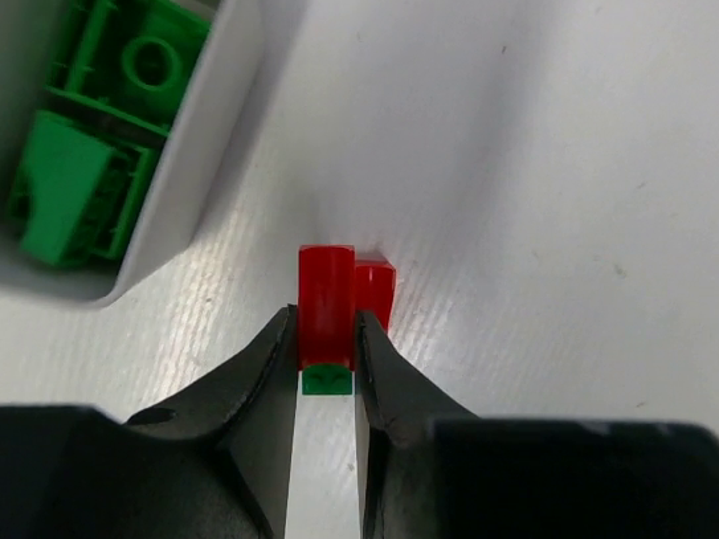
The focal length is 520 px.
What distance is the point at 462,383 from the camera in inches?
8.27

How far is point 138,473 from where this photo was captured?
38 millimetres

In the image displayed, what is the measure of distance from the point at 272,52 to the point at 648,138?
5.75 inches

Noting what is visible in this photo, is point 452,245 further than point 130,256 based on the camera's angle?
Yes

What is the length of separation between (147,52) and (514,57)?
0.129 metres

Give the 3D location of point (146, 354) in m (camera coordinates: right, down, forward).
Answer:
(-0.081, 0.032, 0.196)

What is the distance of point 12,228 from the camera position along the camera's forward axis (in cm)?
13.6

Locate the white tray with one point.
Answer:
(199,148)

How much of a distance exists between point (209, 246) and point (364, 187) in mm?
62

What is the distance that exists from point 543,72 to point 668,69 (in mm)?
49

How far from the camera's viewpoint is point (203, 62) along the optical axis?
11.5cm

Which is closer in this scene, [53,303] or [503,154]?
[53,303]

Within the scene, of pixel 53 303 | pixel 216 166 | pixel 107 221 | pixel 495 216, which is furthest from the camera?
pixel 495 216

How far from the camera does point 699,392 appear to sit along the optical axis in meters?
0.221

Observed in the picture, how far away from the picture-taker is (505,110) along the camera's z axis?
0.193 m

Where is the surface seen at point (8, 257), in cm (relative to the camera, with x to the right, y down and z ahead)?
(-8.5, -0.3, 12.2)

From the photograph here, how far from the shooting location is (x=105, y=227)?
13.8cm

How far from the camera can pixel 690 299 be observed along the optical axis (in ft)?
0.699
